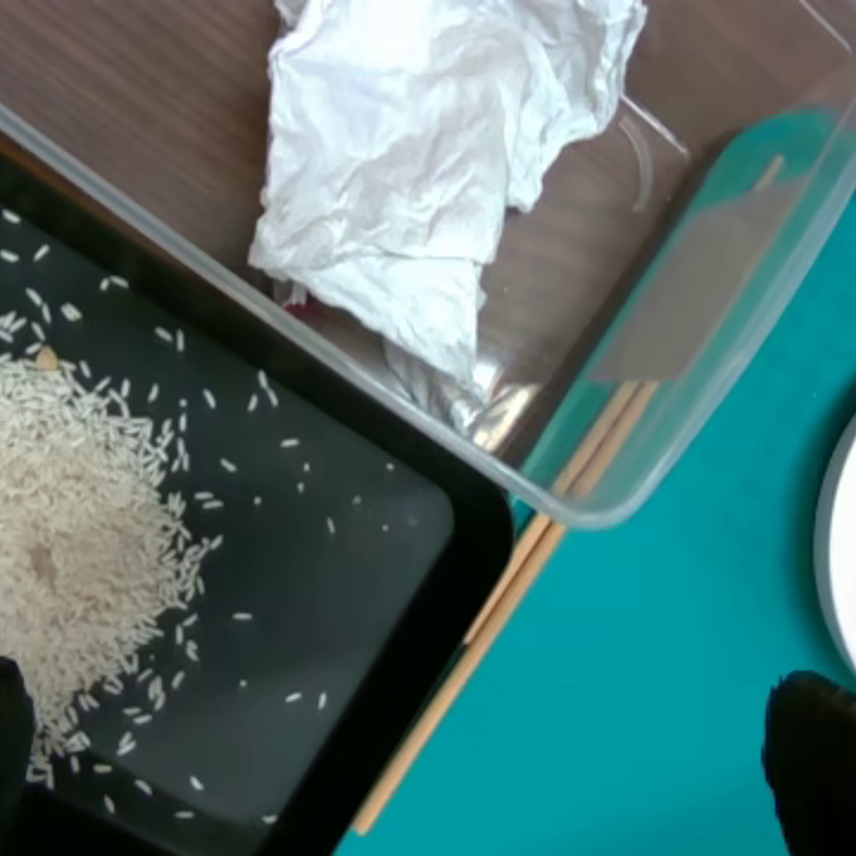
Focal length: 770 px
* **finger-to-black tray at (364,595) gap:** 0.198 metres
